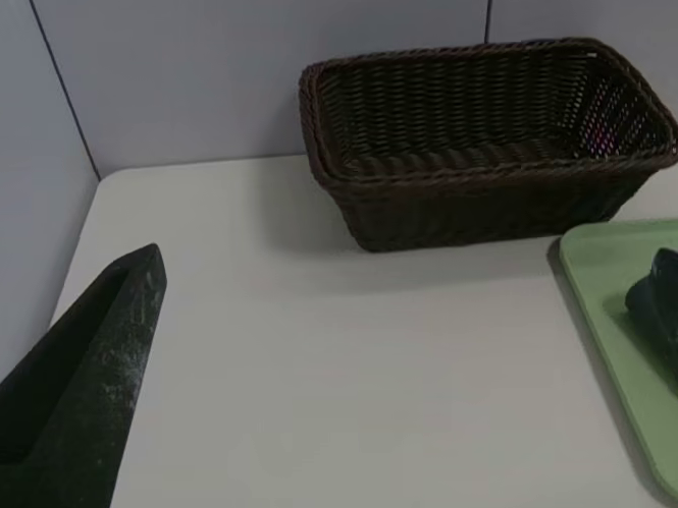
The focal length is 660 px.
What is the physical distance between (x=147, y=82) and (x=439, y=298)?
0.345 m

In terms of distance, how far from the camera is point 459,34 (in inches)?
24.45

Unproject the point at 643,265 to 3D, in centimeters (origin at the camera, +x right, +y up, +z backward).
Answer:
(25.1, -0.9, -53.2)

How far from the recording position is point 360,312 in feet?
1.706

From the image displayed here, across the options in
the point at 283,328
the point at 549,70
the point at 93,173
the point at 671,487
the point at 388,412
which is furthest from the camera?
the point at 93,173

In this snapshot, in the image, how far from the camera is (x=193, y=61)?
621 millimetres

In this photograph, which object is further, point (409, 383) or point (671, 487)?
point (409, 383)

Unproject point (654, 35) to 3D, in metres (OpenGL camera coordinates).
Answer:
(0.304, 0.211, -0.631)

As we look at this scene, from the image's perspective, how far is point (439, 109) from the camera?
2.126 ft

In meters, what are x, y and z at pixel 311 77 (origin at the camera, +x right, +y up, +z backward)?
(-0.024, 0.157, -0.597)

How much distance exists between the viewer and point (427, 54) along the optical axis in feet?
2.021

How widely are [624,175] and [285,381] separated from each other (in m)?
0.300

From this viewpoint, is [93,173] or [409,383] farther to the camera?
[93,173]

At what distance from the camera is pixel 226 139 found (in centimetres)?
68.2

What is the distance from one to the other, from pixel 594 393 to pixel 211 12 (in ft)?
1.467

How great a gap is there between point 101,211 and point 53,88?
4.69 inches

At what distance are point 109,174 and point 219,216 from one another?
0.482ft

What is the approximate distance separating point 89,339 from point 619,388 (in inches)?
16.67

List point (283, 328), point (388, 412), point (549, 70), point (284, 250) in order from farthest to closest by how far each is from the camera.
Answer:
point (549, 70), point (284, 250), point (283, 328), point (388, 412)

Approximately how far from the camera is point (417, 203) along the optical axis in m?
0.512

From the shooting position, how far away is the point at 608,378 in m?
0.456

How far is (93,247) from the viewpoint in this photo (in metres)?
0.603

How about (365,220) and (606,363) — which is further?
(365,220)
